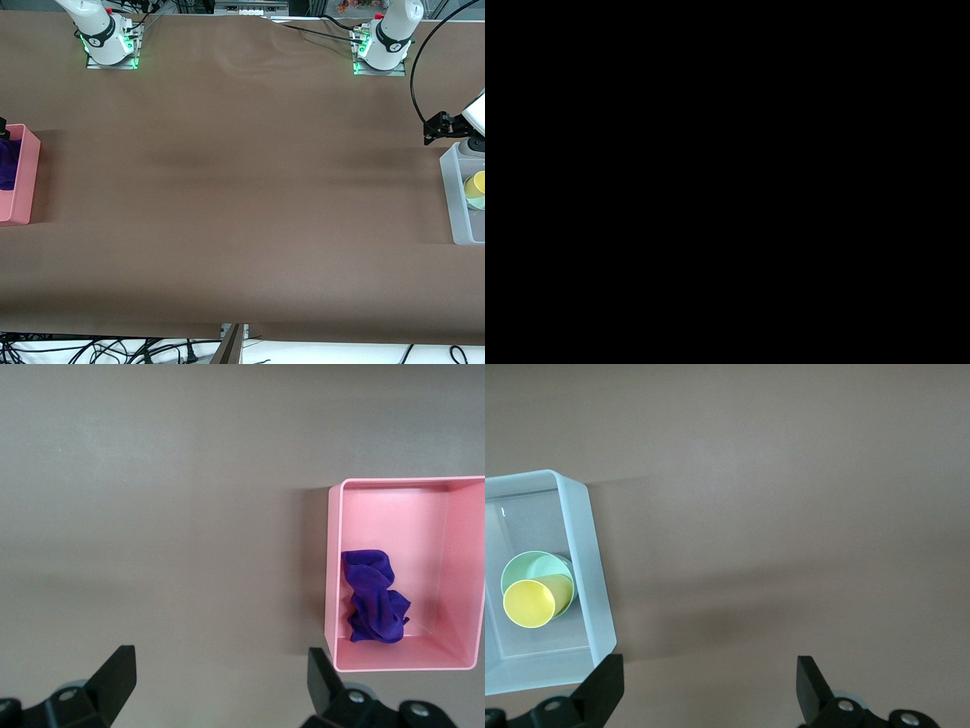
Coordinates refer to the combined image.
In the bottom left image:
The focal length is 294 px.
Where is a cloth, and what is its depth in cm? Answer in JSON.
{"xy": [376, 606], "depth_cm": 51.1}
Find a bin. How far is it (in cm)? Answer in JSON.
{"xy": [333, 592], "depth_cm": 50.3}
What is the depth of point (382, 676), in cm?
60.5
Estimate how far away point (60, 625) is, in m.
0.592
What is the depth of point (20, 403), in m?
0.516
